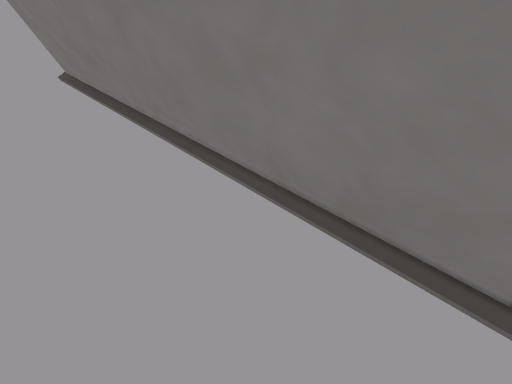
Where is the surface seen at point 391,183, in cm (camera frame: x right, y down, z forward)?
(51.5, -3.2, 142.7)

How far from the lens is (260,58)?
1426 millimetres

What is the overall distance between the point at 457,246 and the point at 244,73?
1.093m

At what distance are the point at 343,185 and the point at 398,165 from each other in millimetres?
405

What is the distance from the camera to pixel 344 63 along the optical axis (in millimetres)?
1136

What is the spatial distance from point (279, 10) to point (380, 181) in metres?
0.733

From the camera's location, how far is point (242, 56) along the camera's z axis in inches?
59.18

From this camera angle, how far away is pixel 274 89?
151.7 cm

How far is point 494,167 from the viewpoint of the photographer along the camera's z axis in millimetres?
1028

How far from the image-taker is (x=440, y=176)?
120.6 cm

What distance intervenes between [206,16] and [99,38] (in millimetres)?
1493

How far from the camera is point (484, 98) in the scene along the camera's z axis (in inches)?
35.32

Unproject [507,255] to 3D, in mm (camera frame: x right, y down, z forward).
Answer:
(846, 214, 1261)

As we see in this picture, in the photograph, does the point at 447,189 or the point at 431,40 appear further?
the point at 447,189

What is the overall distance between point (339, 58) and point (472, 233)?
762mm

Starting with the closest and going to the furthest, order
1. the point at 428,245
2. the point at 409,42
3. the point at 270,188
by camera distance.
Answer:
the point at 409,42 → the point at 428,245 → the point at 270,188

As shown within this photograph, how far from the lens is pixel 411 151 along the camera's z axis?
121.6cm

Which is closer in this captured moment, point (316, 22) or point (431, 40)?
point (431, 40)

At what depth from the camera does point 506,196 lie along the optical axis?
1074 millimetres

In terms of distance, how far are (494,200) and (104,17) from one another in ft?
7.371

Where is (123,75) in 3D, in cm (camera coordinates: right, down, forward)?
(-101.0, -88.8, 285.9)

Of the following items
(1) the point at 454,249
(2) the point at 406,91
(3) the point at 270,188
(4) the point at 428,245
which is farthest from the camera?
(3) the point at 270,188

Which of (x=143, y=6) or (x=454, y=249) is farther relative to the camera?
(x=143, y=6)
